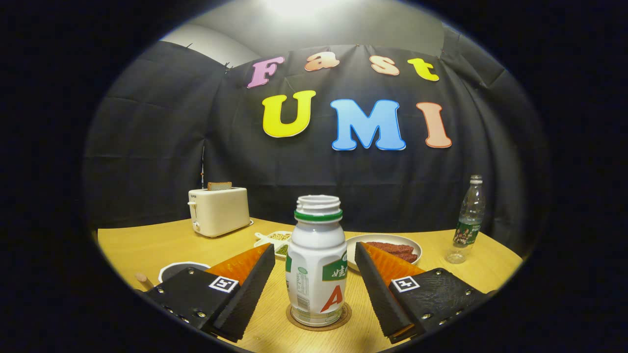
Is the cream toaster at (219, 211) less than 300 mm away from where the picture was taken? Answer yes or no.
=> No.
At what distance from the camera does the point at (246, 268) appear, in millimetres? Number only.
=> 91
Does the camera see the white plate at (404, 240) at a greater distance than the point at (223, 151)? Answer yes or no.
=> No.
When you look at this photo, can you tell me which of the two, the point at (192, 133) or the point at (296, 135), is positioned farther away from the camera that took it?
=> point at (192, 133)
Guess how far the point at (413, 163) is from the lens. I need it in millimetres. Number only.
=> 647
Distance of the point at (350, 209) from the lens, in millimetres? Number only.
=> 746
